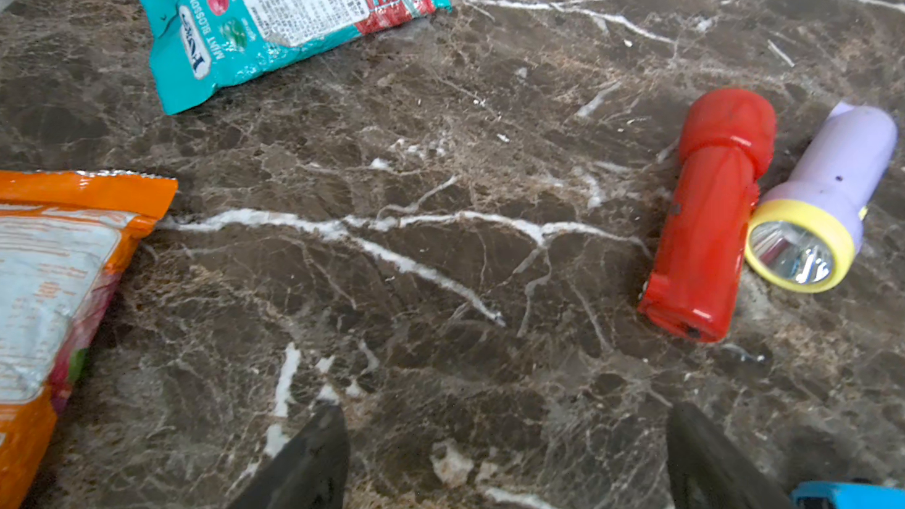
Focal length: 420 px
required TCP move to reach the outer red flashlight near [727, 139] (centimeters): right 11.2; up 1.6; forward 13.6
remaining TCP advance to the lilac flashlight near [805, 221] (centimeters): 9.9
the lilac flashlight near [805, 221] lateral offset from jaws (centimeters): right 13.5
